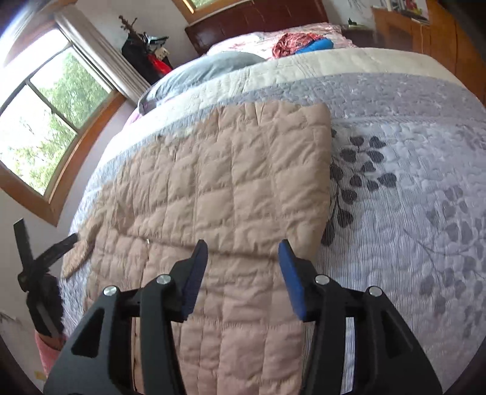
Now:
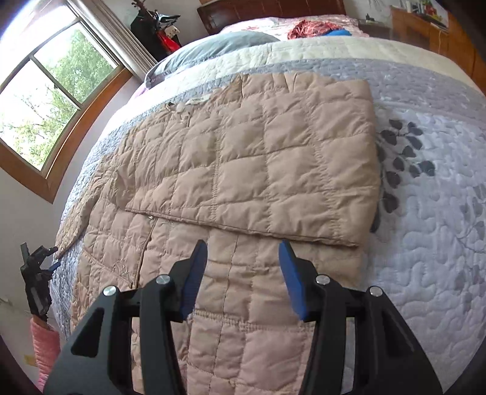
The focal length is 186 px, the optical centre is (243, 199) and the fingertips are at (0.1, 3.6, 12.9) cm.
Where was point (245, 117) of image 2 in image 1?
[217, 153]
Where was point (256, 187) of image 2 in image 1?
[224, 215]
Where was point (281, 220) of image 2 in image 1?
[242, 242]
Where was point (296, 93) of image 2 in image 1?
[260, 126]
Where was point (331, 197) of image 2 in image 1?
[282, 222]
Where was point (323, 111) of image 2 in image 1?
[280, 143]
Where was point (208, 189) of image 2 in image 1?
[189, 218]
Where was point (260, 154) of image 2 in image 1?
[228, 188]
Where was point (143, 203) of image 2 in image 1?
[141, 229]
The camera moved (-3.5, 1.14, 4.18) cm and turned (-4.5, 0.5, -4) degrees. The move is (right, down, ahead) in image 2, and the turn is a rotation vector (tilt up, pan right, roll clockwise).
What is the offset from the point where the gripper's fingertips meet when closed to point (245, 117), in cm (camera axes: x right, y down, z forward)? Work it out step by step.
Match in image 1: (217, 153)
Lens distortion: small
With the camera's turn undone = (217, 153) rotated by (4.5, -0.5, 4) degrees = (219, 135)
Disparity in x = 219 - 245 = -26 px
Pixels from centre = 219 - 243 = -24 px
Depth = (focal length * move right - pixels from centre * move ahead) / disparity = (186 * (-3.5) - (-24) * 4.18) / (-26) = (-651 - (-100.32)) / (-26) = -550.68 / (-26) = 21.2 cm
Right of the camera ~ 0.3 cm
Down from the camera ~ -10.0 cm
From the fingertips = (right, down, depth) - fingertips = (0.3, -10.0, 21.2) - (0.1, 3.6, 12.9) = (0.2, -13.6, 8.3) cm
Between the fingers? no
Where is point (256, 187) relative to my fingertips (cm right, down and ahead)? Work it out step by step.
Match in image 1: (224, 215)
Lens distortion: small
With the camera's turn undone = (224, 215) rotated by (4.5, -0.5, 4) degrees = (222, 199)
Disparity in x = 222 - 256 = -34 px
Pixels from centre = 222 - 243 = -21 px
Depth = (focal length * move right - pixels from centre * move ahead) / disparity = (186 * (-3.5) - (-21) * 4.18) / (-34) = (-651 - (-87.78)) / (-34) = -563.22 / (-34) = 16.6 cm
Right of the camera = (x - centre x) * depth / focal length = (256 - 243) * 16.6 / 186 = 1.2 cm
Down from the camera = (y - centre y) * depth / focal length = (187 - 199) * 16.6 / 186 = -1.1 cm
From the fingertips = (right, down, depth) - fingertips = (1.2, -1.1, 16.6) - (0.1, 3.6, 12.9) = (1.1, -4.7, 3.7) cm
Between the fingers? no
